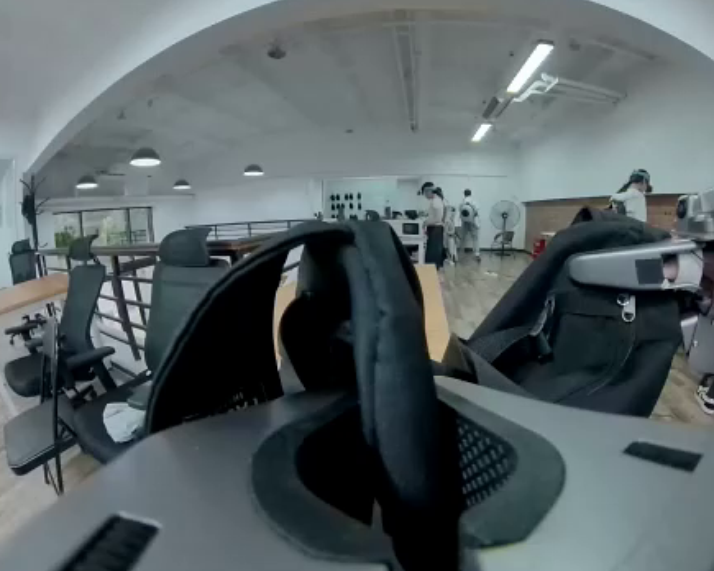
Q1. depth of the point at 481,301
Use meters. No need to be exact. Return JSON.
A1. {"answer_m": 3.1}

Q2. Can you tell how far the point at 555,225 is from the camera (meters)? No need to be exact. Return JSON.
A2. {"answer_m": 4.2}

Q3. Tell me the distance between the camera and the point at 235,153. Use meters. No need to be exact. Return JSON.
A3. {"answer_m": 6.1}

